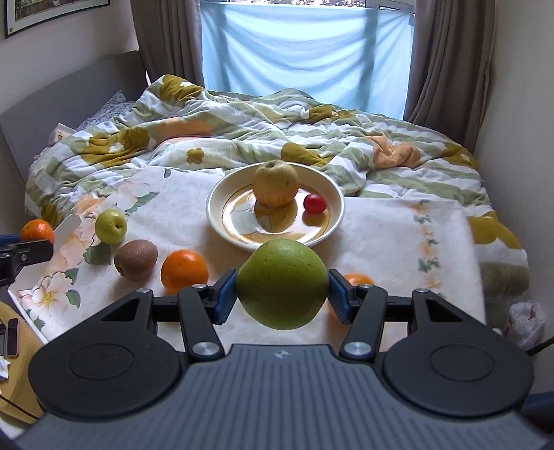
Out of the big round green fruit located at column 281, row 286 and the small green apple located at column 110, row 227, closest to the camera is the big round green fruit.
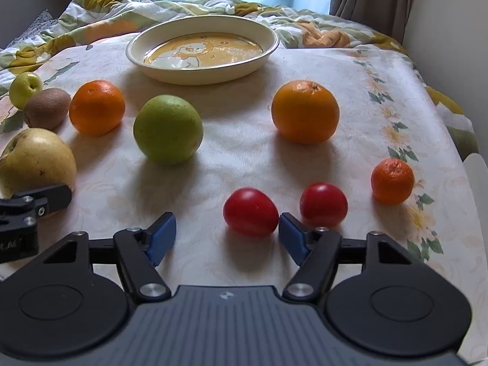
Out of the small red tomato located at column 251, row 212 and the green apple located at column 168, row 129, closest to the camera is the small red tomato.
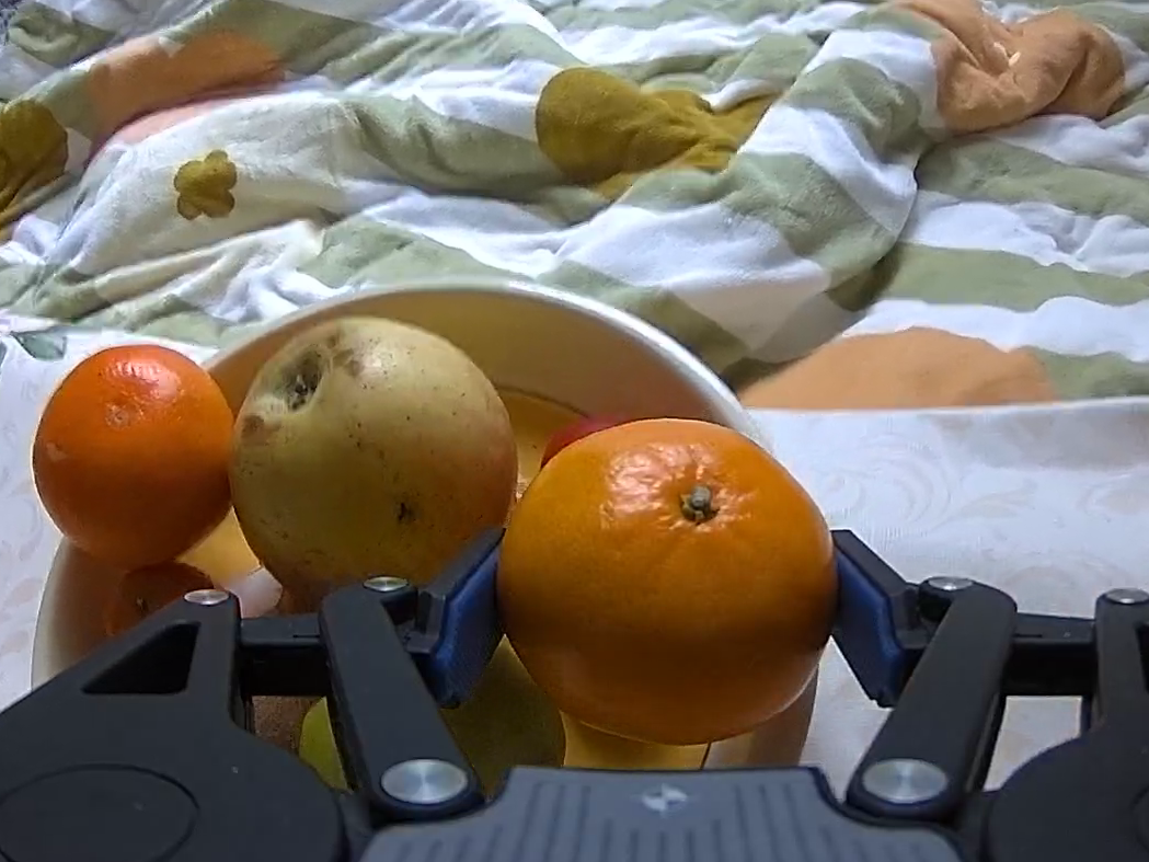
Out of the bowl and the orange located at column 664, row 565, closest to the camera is the orange.
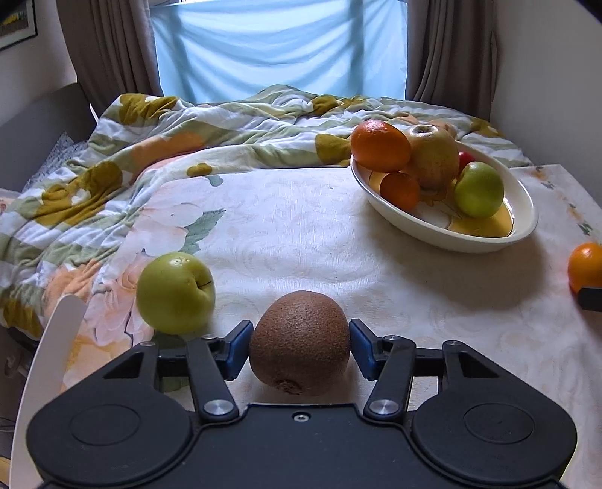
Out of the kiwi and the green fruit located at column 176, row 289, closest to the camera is the kiwi.
